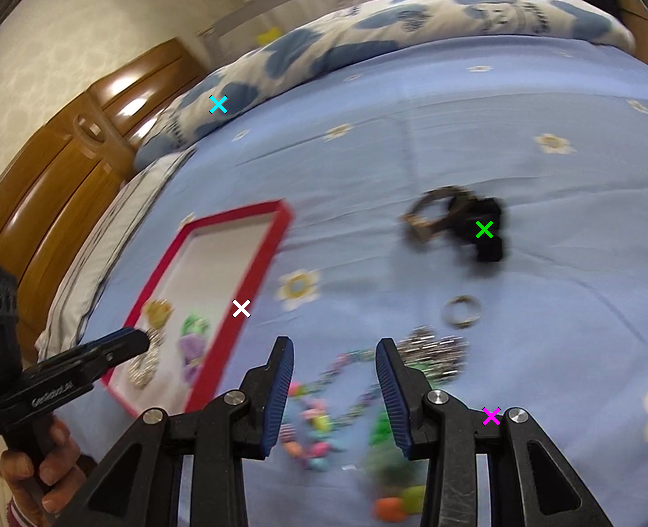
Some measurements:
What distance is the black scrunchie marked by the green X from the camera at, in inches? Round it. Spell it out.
Seven inches
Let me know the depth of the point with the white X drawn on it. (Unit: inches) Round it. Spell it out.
Ten inches
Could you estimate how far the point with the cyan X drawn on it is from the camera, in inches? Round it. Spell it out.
Thirty-one inches
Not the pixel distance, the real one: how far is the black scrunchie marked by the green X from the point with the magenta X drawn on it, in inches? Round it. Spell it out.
Six inches
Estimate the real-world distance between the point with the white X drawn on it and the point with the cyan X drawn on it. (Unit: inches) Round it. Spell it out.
Thirty-two inches
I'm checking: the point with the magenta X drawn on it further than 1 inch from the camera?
Yes
